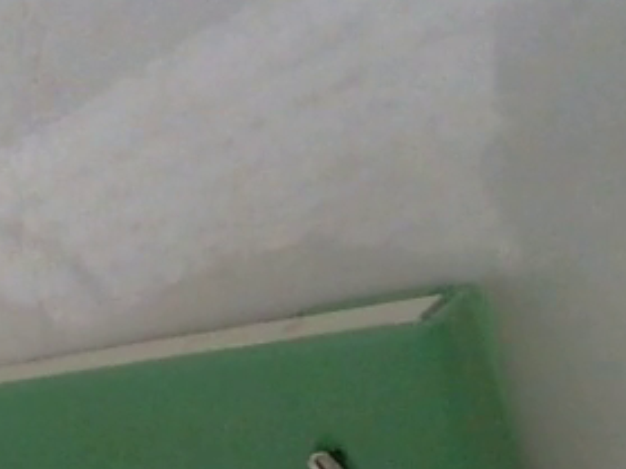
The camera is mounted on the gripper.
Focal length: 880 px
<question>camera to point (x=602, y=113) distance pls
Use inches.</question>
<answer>~3.4 inches</answer>
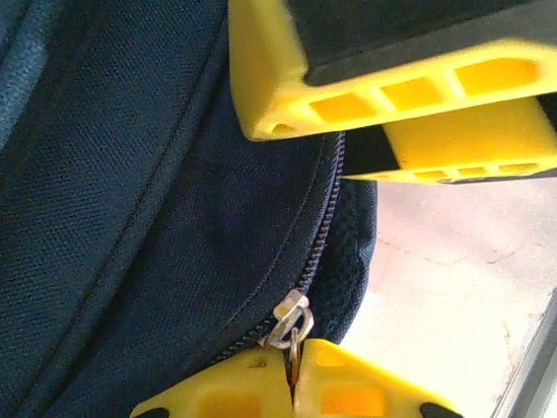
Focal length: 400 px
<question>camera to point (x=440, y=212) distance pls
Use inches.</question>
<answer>~8.4 inches</answer>
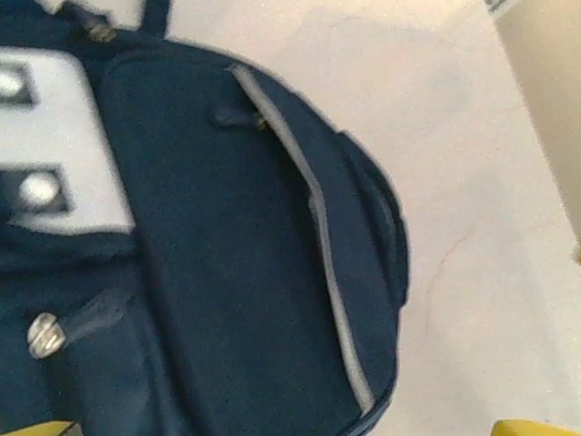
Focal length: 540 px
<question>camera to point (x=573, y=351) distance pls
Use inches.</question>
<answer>~24.3 inches</answer>
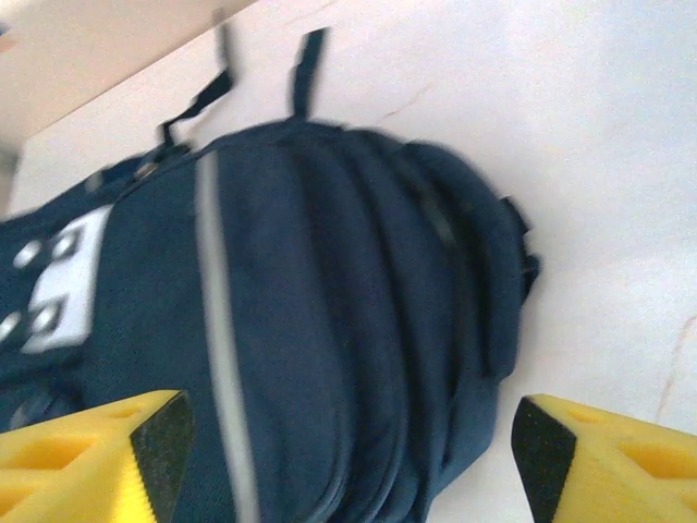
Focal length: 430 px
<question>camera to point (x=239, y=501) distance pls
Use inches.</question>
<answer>~8.0 inches</answer>
